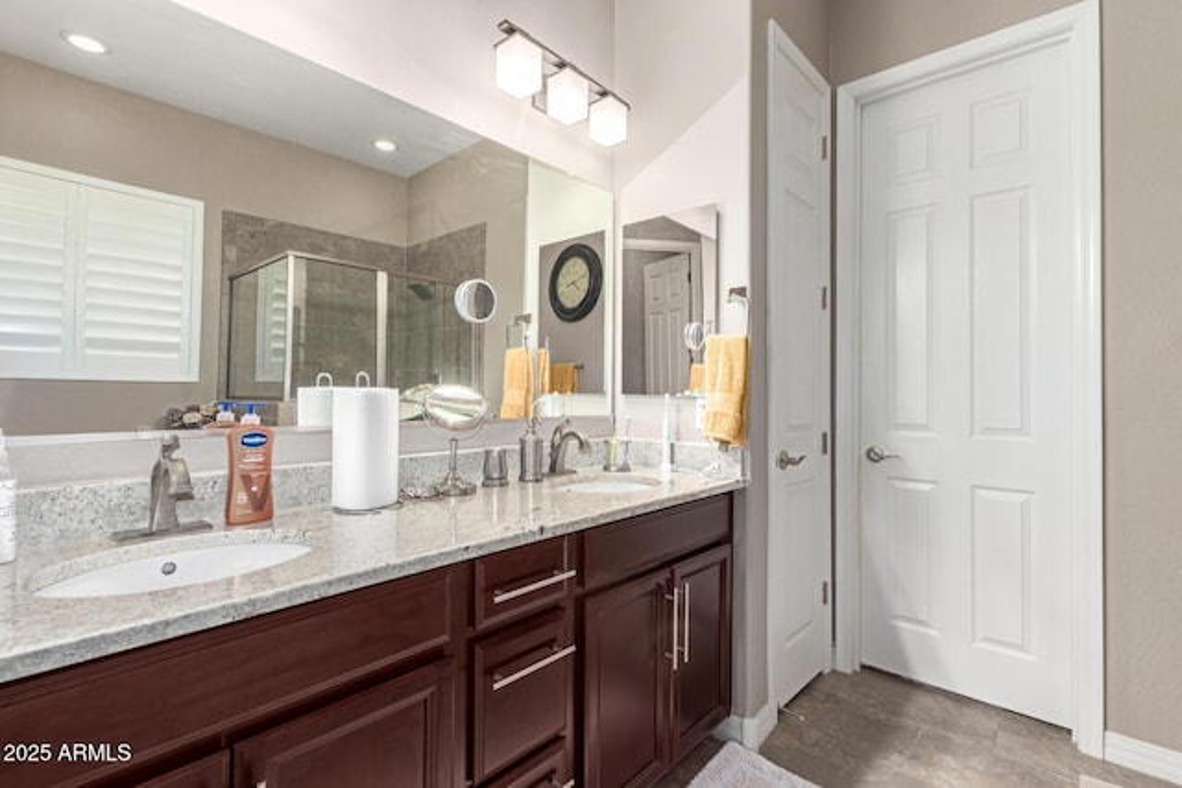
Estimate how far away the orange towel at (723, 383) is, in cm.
179.9
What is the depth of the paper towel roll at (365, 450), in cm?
126.7
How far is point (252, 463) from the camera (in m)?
1.160
